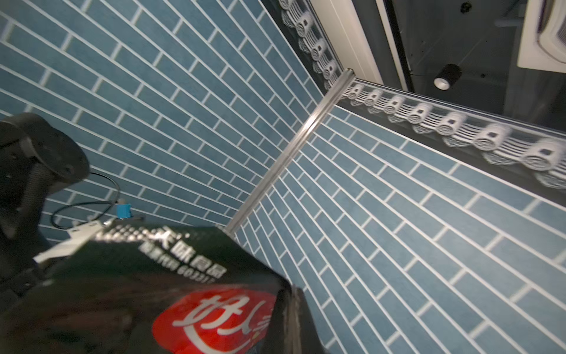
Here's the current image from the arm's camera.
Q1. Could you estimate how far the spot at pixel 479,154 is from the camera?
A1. About 41.3 cm

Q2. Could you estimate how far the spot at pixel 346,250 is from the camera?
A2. About 51.2 cm

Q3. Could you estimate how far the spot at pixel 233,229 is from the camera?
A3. About 80.7 cm

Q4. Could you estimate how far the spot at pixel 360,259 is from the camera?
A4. About 48.4 cm

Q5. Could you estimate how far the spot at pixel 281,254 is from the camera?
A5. About 63.5 cm

